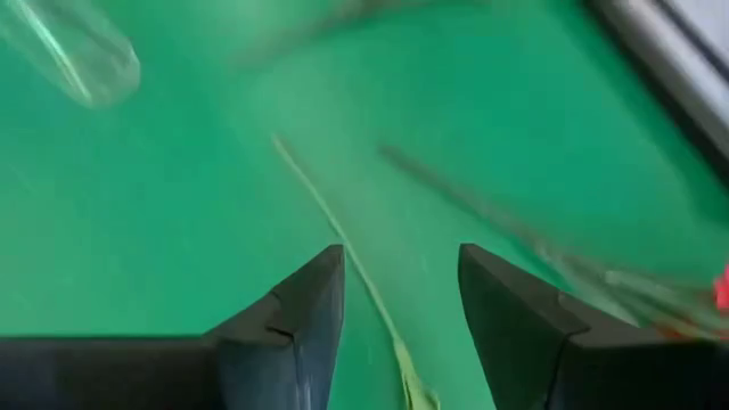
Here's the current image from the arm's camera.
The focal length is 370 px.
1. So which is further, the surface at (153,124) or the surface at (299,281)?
surface at (153,124)
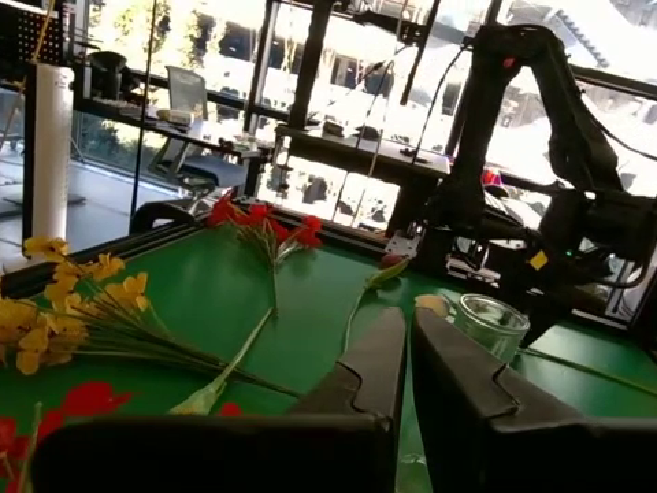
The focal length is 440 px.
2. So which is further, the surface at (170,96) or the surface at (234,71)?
surface at (234,71)
